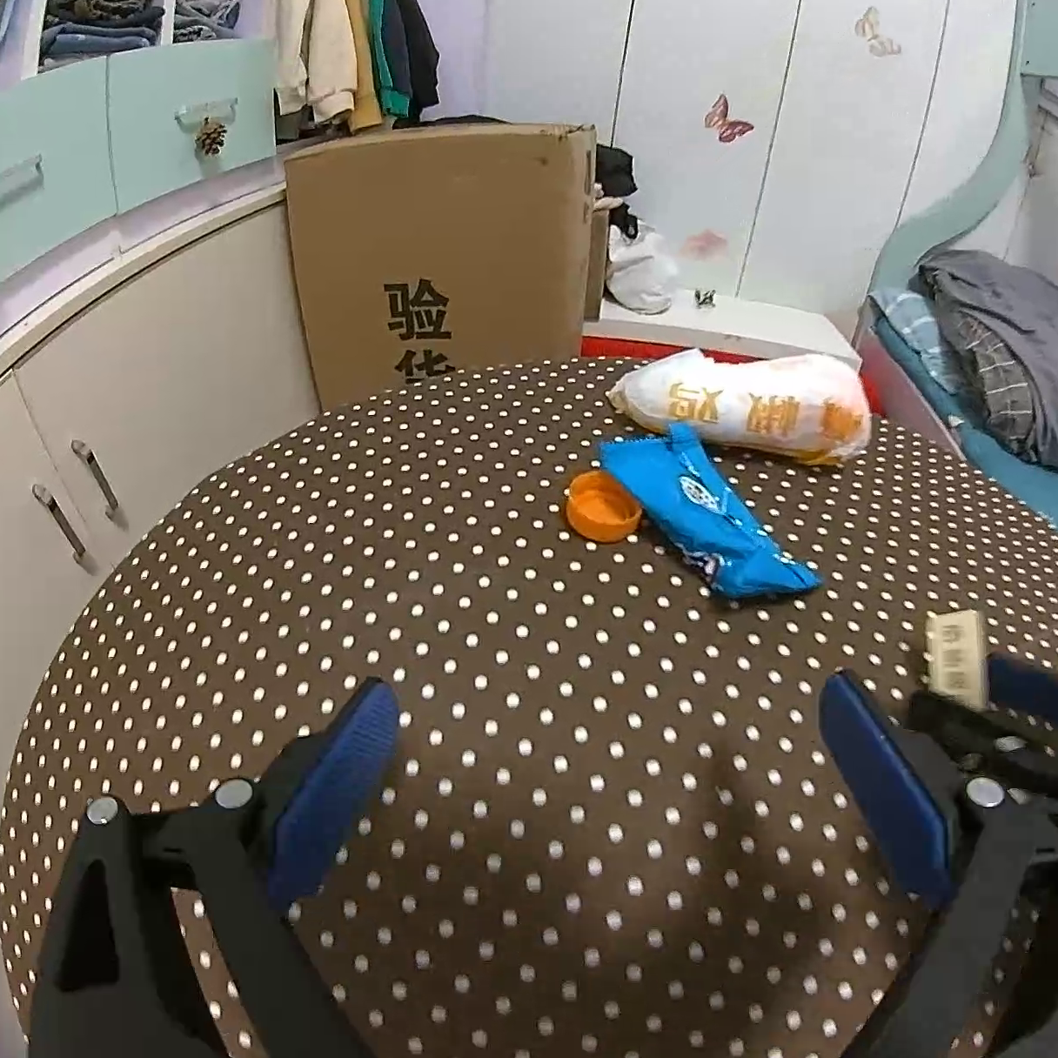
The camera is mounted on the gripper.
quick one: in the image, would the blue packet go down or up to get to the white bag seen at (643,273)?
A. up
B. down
A. up
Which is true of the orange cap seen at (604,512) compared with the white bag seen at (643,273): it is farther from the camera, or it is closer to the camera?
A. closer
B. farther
A. closer
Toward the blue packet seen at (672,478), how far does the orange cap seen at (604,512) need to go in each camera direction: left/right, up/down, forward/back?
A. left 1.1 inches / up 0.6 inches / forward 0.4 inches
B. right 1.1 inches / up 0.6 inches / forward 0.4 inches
B. right 1.1 inches / up 0.6 inches / forward 0.4 inches
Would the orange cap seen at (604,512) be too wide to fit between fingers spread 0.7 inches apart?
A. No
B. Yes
B. Yes
